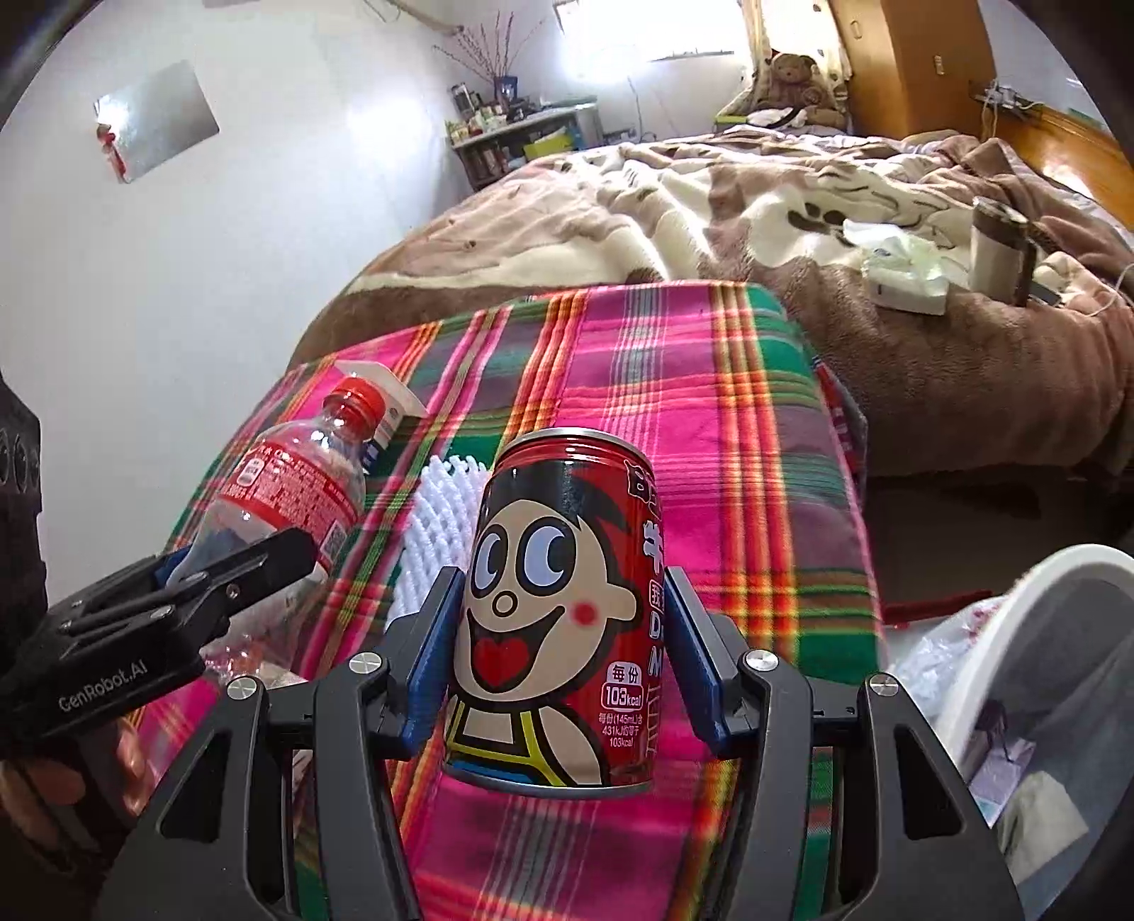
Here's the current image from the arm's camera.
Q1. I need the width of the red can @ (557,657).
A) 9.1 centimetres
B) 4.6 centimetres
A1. B

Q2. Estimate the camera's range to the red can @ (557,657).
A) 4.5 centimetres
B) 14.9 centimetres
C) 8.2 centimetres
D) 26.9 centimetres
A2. C

